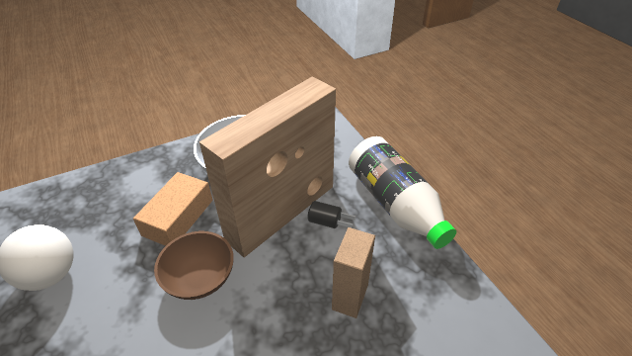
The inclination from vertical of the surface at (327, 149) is 0 deg.
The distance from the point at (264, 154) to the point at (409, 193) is 16.9 cm.
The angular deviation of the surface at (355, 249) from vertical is 90 deg.
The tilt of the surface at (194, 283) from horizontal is 0 deg.
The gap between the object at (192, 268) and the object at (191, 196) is 1.3 cm.
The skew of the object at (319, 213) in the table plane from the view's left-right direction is 19 deg.
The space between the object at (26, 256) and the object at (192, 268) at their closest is 9.0 cm.
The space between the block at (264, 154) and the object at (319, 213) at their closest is 0.9 cm.
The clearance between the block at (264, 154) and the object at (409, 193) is 2.5 cm.
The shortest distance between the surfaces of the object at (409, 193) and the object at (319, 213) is 3.3 cm.
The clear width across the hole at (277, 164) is 3.0 cm.
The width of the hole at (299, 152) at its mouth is 1.4 cm.
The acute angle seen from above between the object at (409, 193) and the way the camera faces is 28 deg.
